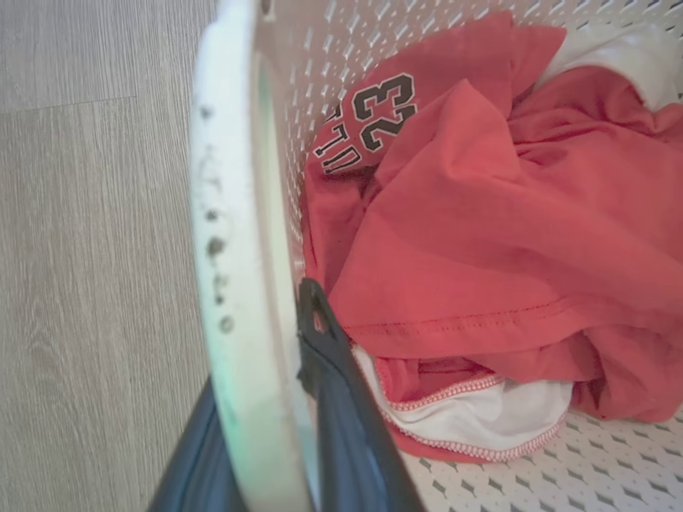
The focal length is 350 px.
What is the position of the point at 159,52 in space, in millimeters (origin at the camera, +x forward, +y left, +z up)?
(319, 182, 206)

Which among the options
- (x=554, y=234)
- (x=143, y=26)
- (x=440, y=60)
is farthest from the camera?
(x=143, y=26)

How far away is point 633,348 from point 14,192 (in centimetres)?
47.1

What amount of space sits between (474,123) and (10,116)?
1.349 ft

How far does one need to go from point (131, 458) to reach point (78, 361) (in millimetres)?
102

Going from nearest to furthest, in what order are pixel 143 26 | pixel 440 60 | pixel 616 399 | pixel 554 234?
1. pixel 554 234
2. pixel 440 60
3. pixel 616 399
4. pixel 143 26

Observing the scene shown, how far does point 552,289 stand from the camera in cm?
16.1

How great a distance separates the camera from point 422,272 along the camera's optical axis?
0.16 m

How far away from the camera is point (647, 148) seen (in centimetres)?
18.4

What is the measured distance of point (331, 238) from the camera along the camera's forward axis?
17.5 centimetres

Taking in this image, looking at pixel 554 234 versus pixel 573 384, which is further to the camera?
pixel 573 384

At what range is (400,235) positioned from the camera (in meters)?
0.15

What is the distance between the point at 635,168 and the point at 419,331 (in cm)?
13.3

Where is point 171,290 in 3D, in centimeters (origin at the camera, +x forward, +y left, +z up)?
(30.8, 15.8, -3.2)

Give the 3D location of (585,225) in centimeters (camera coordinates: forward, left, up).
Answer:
(14.3, -9.3, 1.2)

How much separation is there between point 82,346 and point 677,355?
41.4 centimetres

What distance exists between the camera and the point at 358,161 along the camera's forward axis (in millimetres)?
178

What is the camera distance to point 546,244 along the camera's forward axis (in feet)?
0.48

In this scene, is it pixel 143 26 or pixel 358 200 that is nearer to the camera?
pixel 358 200

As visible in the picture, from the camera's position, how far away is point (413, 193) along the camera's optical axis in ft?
0.47

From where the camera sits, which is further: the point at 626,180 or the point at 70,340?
the point at 70,340

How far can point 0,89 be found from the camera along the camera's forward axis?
28.8cm

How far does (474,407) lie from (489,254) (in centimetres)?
7.5
